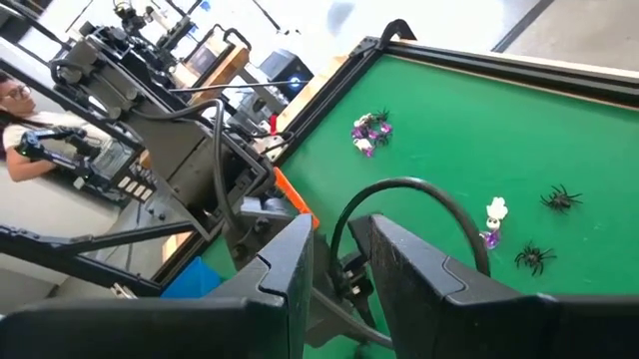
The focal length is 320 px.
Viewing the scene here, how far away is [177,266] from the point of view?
0.72 meters

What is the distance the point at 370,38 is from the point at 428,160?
0.39 metres

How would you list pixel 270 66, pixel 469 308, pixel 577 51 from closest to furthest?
1. pixel 469 308
2. pixel 577 51
3. pixel 270 66

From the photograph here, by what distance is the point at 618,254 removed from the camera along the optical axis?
0.872 ft

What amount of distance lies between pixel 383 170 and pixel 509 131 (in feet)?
0.57

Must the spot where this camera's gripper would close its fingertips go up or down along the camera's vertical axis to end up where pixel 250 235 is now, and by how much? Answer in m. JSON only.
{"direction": "down", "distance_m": 0.022}

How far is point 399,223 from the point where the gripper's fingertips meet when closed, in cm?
33.2

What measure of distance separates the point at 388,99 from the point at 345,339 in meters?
0.40

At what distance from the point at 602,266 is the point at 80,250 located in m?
0.76

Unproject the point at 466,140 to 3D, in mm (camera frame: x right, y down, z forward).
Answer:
(197, -50, 426)

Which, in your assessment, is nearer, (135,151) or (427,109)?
(427,109)

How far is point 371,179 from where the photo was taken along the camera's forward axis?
500 mm

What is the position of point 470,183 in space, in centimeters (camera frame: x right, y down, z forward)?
(18.4, 0.7, 38.8)

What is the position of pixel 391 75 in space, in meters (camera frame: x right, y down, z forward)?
(0.142, -0.195, 0.618)

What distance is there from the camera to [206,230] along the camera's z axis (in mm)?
277

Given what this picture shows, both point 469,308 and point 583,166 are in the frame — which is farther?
point 583,166

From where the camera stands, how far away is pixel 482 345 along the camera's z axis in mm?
48

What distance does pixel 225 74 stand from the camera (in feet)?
5.11

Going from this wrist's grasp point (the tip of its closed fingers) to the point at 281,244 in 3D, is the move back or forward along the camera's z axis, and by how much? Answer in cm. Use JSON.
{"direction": "back", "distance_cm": 2.8}

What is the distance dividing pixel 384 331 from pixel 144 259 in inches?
119.51

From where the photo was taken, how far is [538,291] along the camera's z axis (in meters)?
0.29

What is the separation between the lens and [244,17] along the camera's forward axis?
135.97 inches

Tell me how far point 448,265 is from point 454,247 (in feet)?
1.05

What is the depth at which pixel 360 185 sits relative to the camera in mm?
509

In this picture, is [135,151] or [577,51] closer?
[577,51]

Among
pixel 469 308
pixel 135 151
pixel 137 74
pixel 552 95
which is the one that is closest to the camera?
pixel 469 308

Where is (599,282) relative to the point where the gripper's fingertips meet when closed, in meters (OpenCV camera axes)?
(0.222, 0.068, 0.155)
